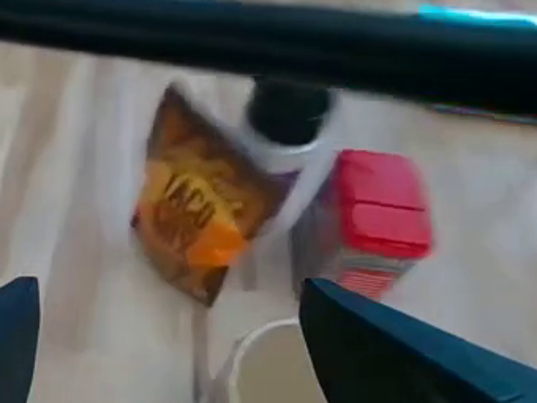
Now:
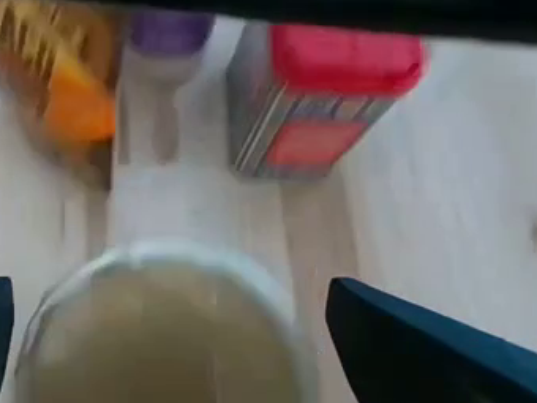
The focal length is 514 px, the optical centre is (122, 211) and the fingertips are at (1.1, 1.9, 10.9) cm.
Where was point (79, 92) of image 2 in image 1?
[223, 236]
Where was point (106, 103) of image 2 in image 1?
[239, 247]
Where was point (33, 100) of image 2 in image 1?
[182, 239]
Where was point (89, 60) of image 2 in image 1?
[239, 219]
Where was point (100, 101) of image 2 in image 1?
[235, 245]
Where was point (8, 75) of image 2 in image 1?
[165, 220]
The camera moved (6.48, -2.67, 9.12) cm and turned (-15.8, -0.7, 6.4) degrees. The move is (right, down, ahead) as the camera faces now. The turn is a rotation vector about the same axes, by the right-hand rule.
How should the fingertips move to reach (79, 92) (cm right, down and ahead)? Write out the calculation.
Same point in image 1: (223, 236)
Lens distortion: small
Without the rotation = (223, 236) rotated by (15.8, 0.7, -6.4) degrees = (227, 80)
Shift in x = 227 - 79 = 148 px
Pixels from centre = 227 - 122 = 105 px
Depth = (focal length · move right - pixels from centre · move ahead) / shift = (514 · 6.48 - 105 · 9.12) / 148 = (3330.72 - 957.6) / 148 = 2373.12 / 148 = 16.0 cm
Right of the camera = (x - centre x) · depth / focal length = (79 - 122) · 16.0 / 514 = -1.3 cm
Down from the camera = (y - centre y) · depth / focal length = (92 - 211) · 16.0 / 514 = -3.7 cm
Offset = (right, down, depth) - fingertips = (-1.3, -3.7, 16.0) - (1.1, 1.9, 10.9) = (-2.4, -5.6, 5.1) cm
Between the fingers? no
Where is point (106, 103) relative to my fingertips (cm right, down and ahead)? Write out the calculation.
Same point in image 1: (239, 247)
Lens distortion: small
Without the rotation = (239, 247) rotated by (15.8, 0.7, -6.4) degrees = (244, 90)
Shift in x = 244 - 106 = 138 px
Pixels from centre = 244 - 122 = 122 px
Depth = (focal length · move right - pixels from centre · move ahead) / shift = (514 · 6.48 - 122 · 9.12) / 138 = (3330.72 - 1112.64) / 138 = 2218.08 / 138 = 16.1 cm
Right of the camera = (x - centre x) · depth / focal length = (106 - 122) · 16.1 / 514 = -0.5 cm
Down from the camera = (y - centre y) · depth / focal length = (103 - 211) · 16.1 / 514 = -3.4 cm
Offset = (right, down, depth) - fingertips = (-0.5, -3.4, 16.1) - (1.1, 1.9, 10.9) = (-1.6, -5.3, 5.2) cm
Between the fingers? no
